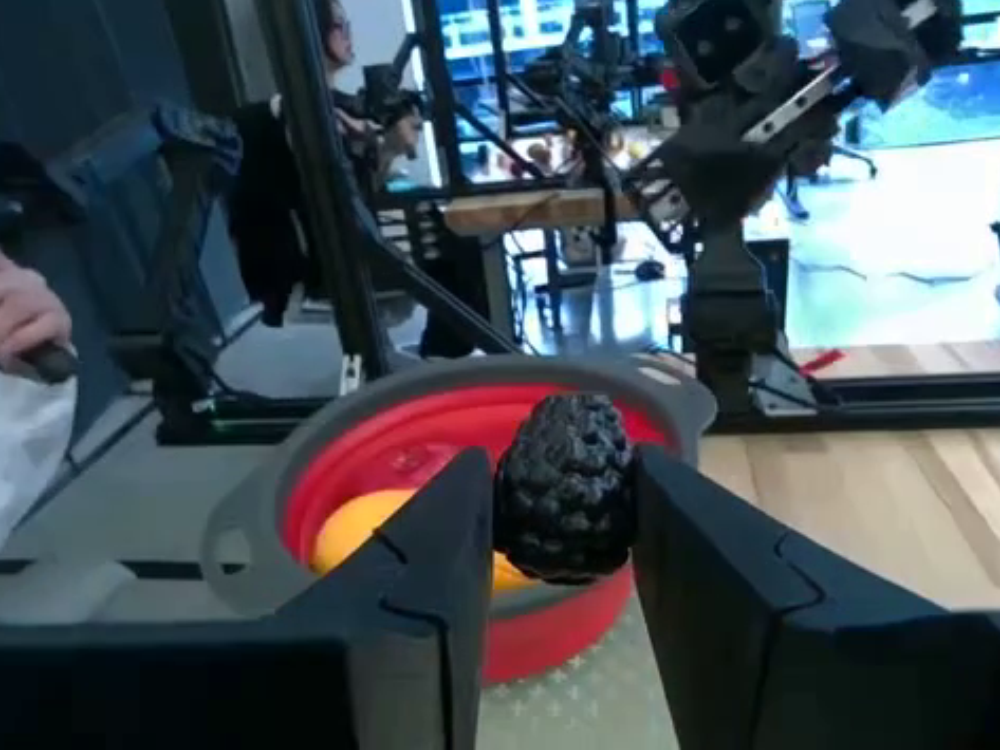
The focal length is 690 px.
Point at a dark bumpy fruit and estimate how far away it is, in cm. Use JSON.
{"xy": [561, 493], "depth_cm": 9.4}
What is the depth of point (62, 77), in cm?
257.0
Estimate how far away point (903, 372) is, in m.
0.734
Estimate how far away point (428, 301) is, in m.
0.690
